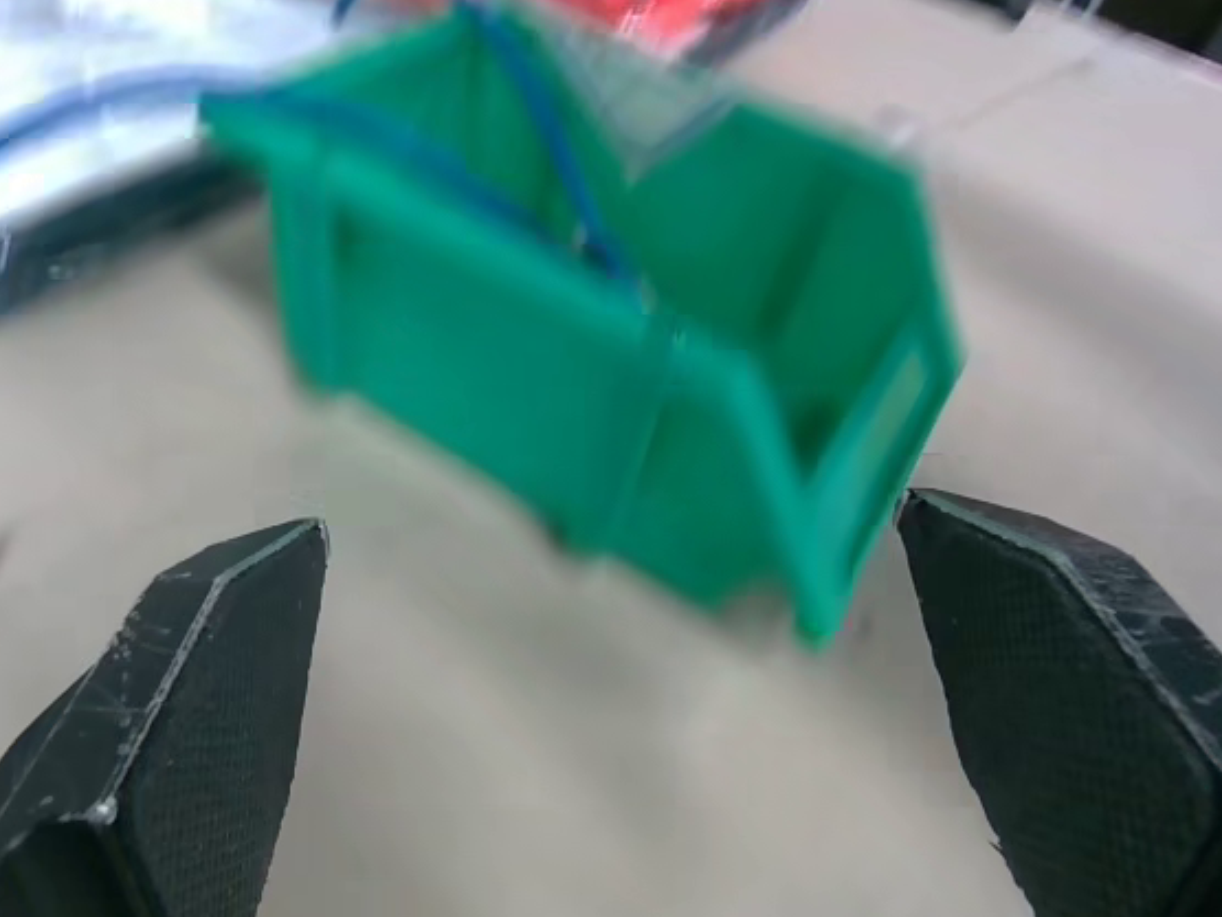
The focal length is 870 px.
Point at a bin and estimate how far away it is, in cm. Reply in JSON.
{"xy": [715, 425], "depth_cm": 17.2}
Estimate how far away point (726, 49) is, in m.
0.393
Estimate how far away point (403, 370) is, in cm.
23.0
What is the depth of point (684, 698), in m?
0.198
